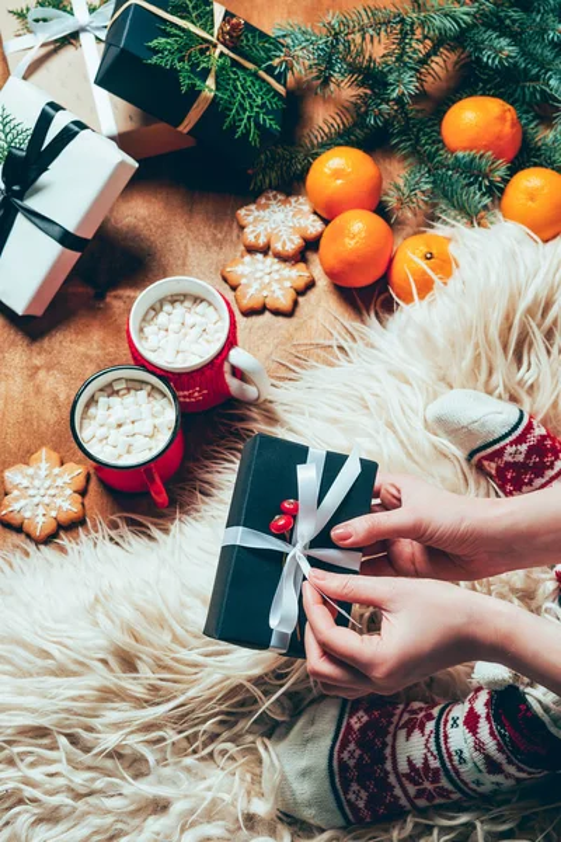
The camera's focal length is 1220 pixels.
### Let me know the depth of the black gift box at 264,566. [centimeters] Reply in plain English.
The photo places the black gift box at 264,566 at a depth of 82.1 centimetres.

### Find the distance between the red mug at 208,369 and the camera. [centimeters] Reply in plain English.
Along the camera's viewing axis, the red mug at 208,369 is 91.6 centimetres out.

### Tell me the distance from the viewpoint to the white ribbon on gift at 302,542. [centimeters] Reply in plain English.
The white ribbon on gift at 302,542 appears at a camera distance of 82.0 centimetres.

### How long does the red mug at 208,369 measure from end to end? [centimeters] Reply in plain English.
Physically, the red mug at 208,369 is about 11.5 centimetres in length.

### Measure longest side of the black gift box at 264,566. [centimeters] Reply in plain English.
In real life, the black gift box at 264,566 is about 13.9 centimetres long.

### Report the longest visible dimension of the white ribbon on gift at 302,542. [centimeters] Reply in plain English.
A ruler laid along the white ribbon on gift at 302,542 would read about 13.7 centimetres.

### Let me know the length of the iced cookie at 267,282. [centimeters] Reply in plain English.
The overall length of the iced cookie at 267,282 works out to 7.4 centimetres.

